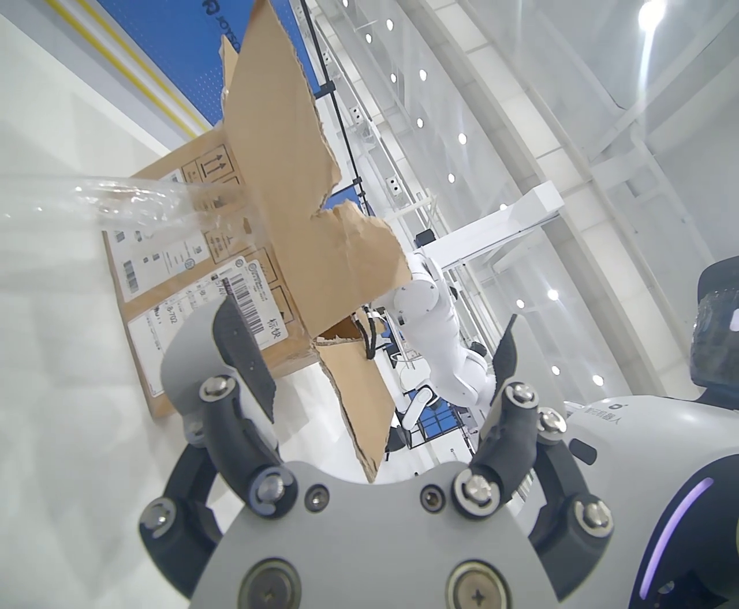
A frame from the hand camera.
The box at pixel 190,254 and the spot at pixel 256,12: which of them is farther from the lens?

box at pixel 190,254

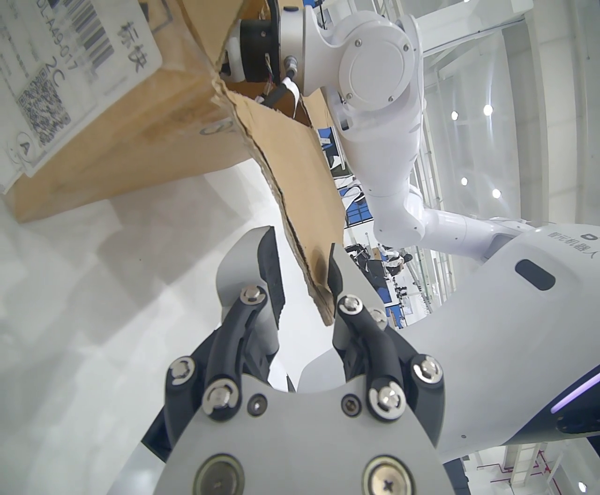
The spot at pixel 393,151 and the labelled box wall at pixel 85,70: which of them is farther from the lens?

spot at pixel 393,151

